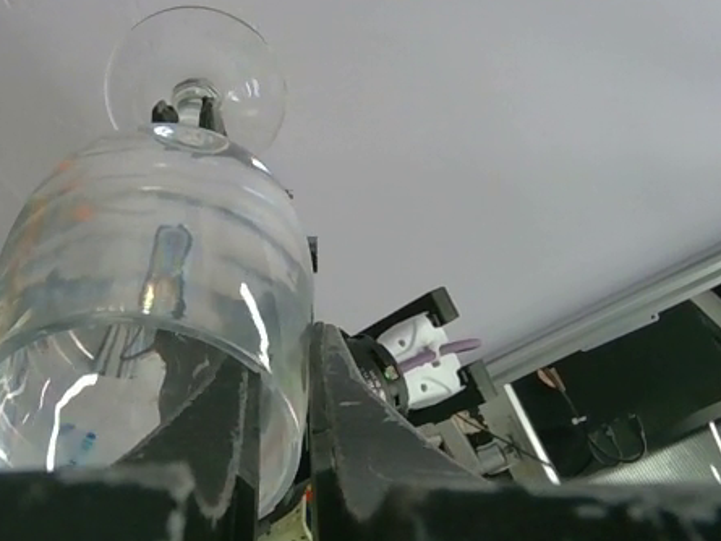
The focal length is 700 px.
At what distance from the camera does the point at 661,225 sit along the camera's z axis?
82.7 cm

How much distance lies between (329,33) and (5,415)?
2.105 feet

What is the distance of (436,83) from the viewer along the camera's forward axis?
73.5cm

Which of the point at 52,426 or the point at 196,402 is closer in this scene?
the point at 196,402

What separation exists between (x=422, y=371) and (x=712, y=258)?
19.80 inches

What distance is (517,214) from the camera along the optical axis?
2.647ft

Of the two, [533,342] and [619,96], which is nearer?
[619,96]

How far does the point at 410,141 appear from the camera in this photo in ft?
2.49

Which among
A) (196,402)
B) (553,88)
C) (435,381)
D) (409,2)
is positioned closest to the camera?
(196,402)

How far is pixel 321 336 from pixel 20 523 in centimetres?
10.1

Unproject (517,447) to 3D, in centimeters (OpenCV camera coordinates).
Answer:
(23.5, 26.8, 108.8)

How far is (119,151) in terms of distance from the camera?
13.9 cm

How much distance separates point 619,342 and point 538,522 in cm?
108.2

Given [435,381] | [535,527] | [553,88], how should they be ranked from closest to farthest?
1. [535,527]
2. [435,381]
3. [553,88]

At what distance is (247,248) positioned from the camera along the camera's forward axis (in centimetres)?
13.0

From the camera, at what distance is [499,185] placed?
791 millimetres

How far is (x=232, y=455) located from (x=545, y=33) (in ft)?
2.37

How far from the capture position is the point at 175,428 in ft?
0.29

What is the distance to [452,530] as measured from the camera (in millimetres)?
33

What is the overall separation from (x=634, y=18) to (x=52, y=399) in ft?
2.42

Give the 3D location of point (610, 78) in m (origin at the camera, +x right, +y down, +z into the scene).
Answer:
(0.259, -0.201, 0.747)

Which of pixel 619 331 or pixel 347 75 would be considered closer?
pixel 347 75

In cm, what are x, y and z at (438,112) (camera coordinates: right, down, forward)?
(8.1, -16.8, 74.9)
